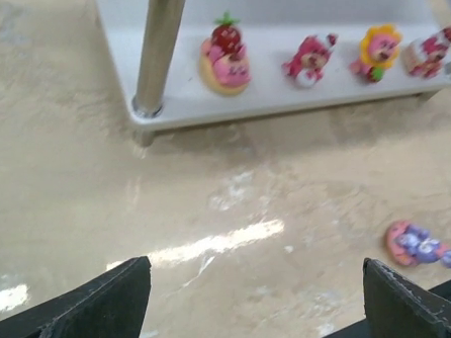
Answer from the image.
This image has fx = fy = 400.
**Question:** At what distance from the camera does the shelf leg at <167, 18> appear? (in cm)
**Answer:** 27.8 cm.

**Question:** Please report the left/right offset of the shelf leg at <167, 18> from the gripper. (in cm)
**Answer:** Left by 6.8 cm.

